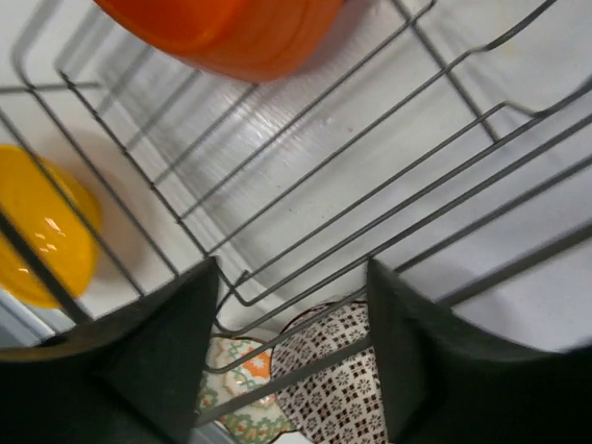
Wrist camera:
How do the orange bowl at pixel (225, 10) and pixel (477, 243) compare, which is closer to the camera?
orange bowl at pixel (225, 10)
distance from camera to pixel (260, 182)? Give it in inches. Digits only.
11.0
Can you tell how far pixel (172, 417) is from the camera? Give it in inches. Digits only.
3.9
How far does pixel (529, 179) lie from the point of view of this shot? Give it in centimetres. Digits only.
22.7
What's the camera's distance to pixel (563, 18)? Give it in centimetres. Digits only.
19.7
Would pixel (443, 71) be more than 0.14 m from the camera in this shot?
Yes
